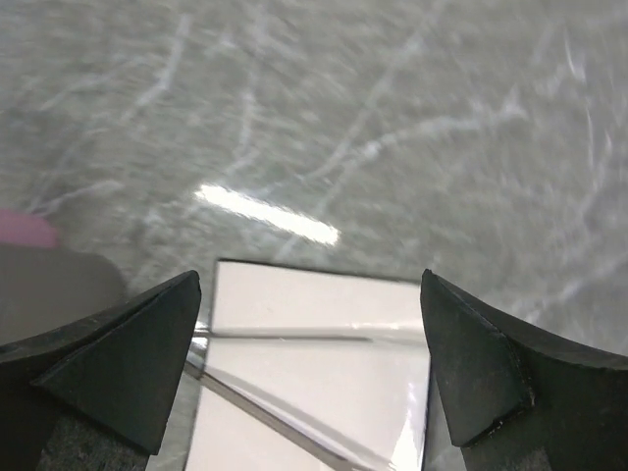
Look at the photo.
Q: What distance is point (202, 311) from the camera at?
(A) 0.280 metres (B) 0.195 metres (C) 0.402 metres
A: (C)
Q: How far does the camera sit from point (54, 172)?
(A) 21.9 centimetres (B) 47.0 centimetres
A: (B)
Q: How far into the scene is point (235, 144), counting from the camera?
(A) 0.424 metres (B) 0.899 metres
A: (A)
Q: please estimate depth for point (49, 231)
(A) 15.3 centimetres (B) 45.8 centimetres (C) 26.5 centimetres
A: (B)
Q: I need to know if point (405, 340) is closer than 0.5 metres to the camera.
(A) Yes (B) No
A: (A)
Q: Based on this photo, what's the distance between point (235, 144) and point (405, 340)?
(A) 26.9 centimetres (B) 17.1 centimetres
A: (A)
